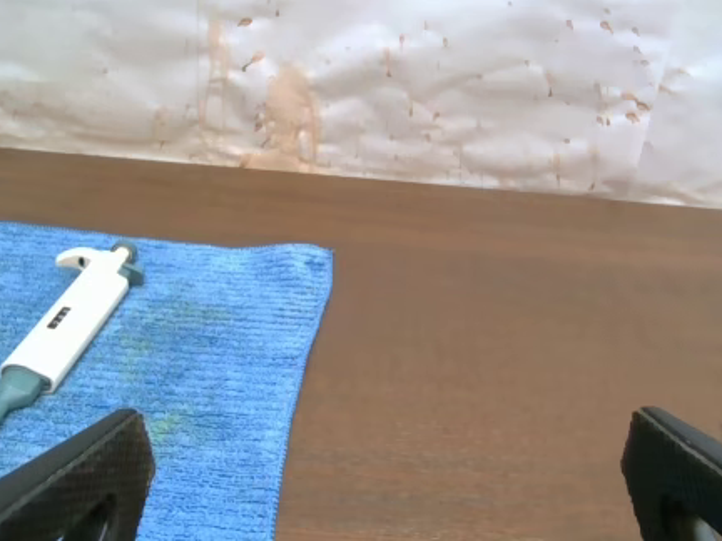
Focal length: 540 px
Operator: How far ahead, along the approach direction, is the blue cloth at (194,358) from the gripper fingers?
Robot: 0.189 m.
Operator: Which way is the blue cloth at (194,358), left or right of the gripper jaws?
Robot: Left.
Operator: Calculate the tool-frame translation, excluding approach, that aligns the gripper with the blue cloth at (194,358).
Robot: Left 0.123 m, down 0.139 m.
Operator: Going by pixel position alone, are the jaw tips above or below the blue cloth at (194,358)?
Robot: Below.
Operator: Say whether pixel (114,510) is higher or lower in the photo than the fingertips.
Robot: Lower.
